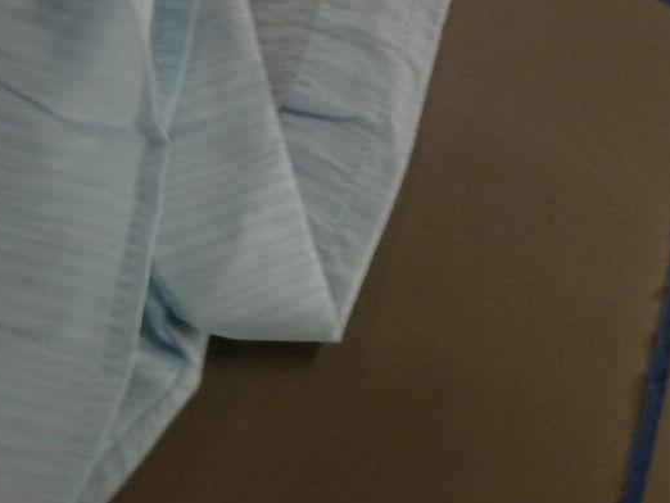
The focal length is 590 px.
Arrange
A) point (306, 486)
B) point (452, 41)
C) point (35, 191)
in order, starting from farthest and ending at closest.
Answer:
point (452, 41)
point (306, 486)
point (35, 191)

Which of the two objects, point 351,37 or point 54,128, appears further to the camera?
point 351,37

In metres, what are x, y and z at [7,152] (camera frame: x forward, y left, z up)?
(0.152, 0.086, 0.026)

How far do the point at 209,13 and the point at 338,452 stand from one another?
13.5 centimetres

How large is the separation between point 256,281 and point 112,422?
0.176 ft

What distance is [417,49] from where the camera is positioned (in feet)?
0.634

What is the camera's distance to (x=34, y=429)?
149 mm

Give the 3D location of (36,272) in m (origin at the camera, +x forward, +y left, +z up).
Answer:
(0.151, 0.078, -0.005)

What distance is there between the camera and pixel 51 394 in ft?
0.494

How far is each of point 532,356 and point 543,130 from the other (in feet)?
0.256

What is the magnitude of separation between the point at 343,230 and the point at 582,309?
0.303 ft

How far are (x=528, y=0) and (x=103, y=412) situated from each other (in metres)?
0.192

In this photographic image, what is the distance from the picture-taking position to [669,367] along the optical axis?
0.719 feet

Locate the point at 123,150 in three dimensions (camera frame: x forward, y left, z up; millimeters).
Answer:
(160, 58, 28)

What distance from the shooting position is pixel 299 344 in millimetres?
177

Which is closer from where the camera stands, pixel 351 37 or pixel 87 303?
pixel 87 303

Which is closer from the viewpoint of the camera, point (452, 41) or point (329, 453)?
point (329, 453)

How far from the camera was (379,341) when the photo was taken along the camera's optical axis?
7.27 inches

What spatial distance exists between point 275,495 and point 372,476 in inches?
1.20

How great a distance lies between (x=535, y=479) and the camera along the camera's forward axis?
0.198 m

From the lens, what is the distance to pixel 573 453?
20.3cm

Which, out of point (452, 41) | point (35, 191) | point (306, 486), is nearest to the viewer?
point (35, 191)

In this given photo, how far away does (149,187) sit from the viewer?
0.161 m
